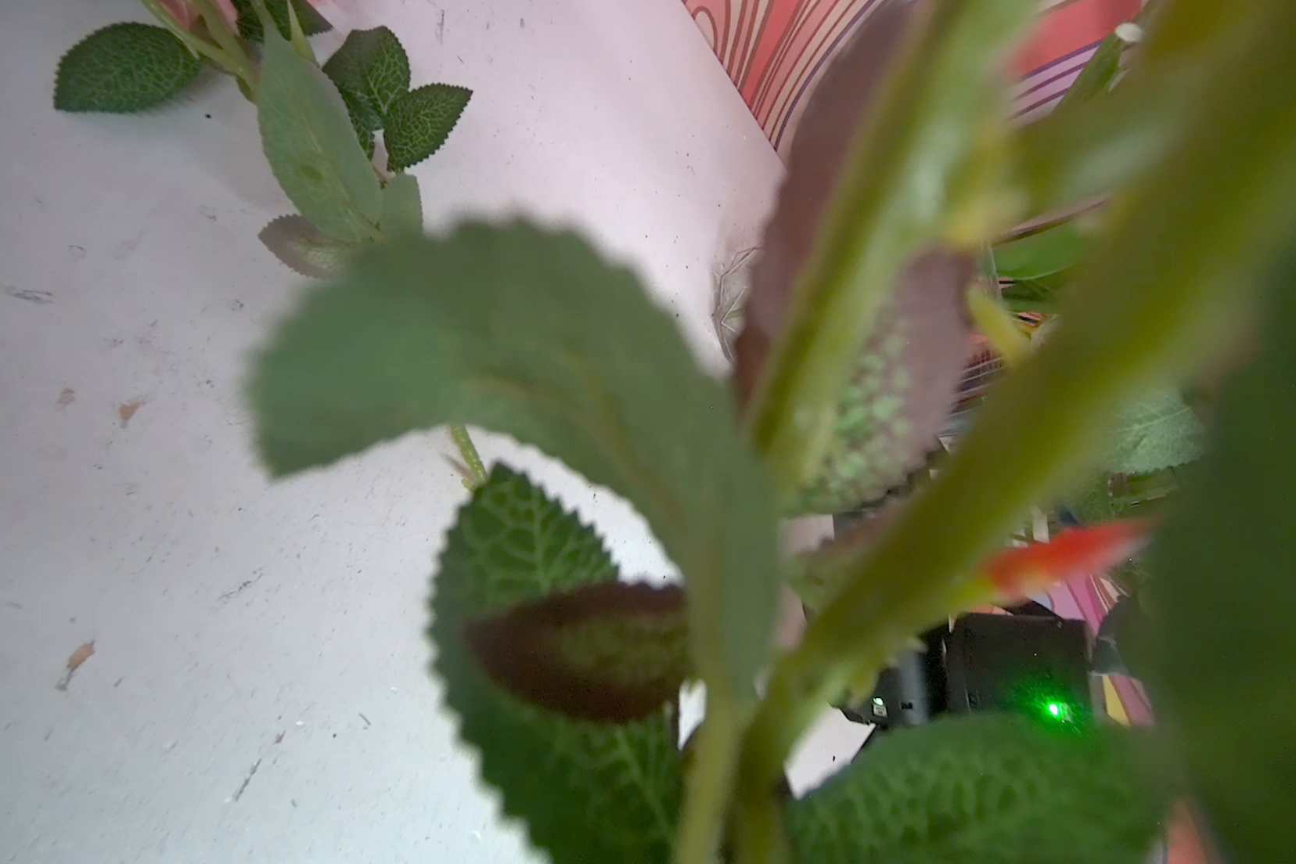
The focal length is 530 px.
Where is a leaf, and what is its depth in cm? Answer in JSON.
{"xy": [127, 70], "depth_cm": 15.5}
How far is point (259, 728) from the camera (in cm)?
16.3
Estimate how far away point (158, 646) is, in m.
0.150
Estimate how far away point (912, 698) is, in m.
0.290
